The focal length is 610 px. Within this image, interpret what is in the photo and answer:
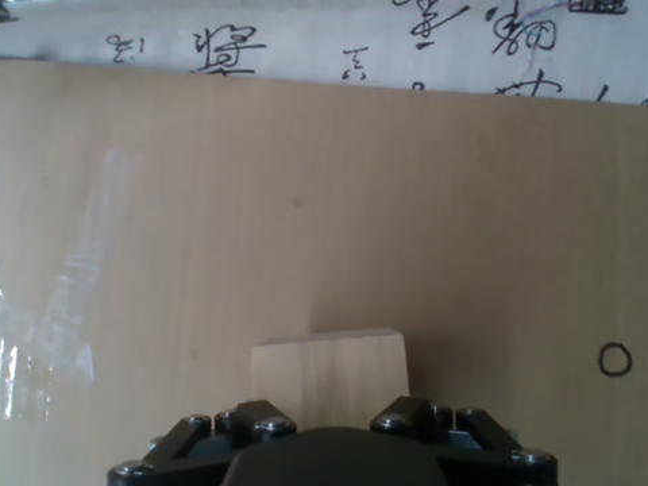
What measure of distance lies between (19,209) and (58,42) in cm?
8.9

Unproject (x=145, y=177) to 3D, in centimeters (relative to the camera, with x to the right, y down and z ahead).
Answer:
(-9.2, -3.4, 31.8)

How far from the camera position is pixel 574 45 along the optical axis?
0.321 metres

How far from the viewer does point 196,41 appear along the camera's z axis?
32.5 cm

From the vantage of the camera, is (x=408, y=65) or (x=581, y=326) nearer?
(x=581, y=326)

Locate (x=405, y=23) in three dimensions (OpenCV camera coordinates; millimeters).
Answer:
(43, -115, 319)

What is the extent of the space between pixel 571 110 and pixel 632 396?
14.9 centimetres

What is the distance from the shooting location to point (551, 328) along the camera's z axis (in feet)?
1.005

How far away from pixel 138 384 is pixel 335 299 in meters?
0.107

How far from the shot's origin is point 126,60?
330 millimetres

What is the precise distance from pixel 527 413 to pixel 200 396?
16.4cm

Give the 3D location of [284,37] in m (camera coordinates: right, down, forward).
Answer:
(-0.021, -0.109, 0.324)

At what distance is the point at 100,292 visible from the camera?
1.029 feet

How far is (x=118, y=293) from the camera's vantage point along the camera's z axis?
0.313 m

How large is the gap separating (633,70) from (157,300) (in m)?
0.279

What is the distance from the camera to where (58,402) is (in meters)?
0.310

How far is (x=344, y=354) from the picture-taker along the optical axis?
19.1 centimetres

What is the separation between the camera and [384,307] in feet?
1.016

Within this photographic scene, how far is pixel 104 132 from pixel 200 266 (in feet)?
0.283
